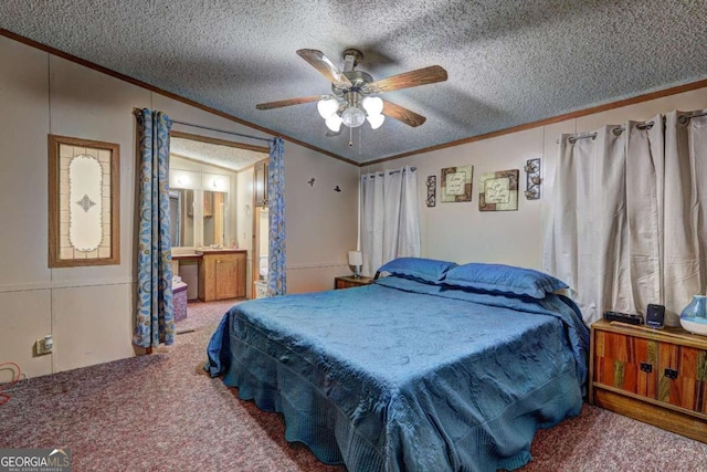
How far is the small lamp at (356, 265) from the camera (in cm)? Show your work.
Opposite edges: (354, 250), (356, 277)
Actual span ≈ 39.6 cm
Span in pixels = sqrt((356 - 354)^2 + (277 - 250)^2) = 27 px
Focal length ≈ 330 px
Distance = focal length * actual span / span in pixels = 330 * 39.6 / 27 = 484.0 cm
